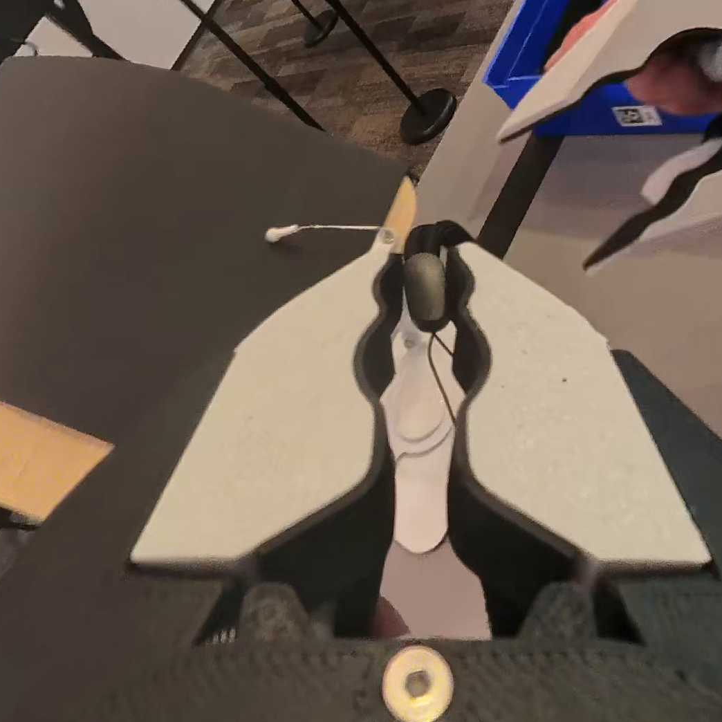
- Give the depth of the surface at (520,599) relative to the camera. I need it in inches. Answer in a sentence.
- The scene depth at the surface at (520,599) is 3.0 in.
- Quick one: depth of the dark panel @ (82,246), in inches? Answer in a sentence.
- The distance between the lens and the dark panel @ (82,246) is 17.8 in.
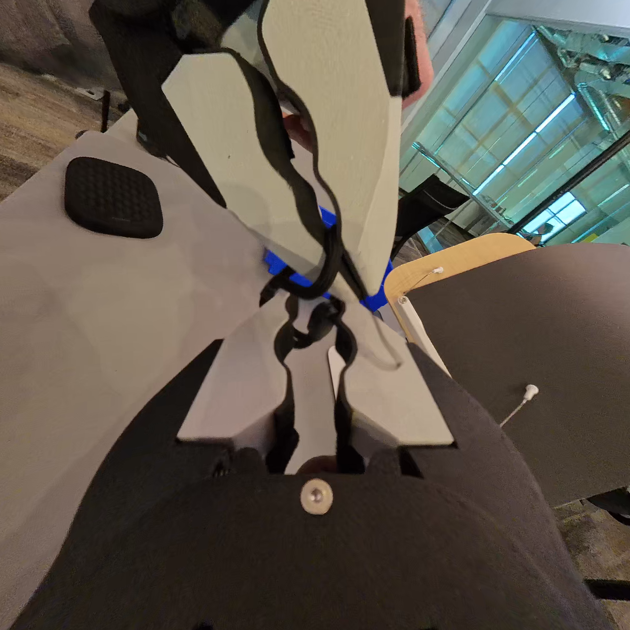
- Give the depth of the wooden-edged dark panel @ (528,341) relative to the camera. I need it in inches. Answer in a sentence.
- The scene depth at the wooden-edged dark panel @ (528,341) is 13.4 in.
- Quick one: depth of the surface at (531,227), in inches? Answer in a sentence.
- The distance between the lens and the surface at (531,227) is 193.7 in.
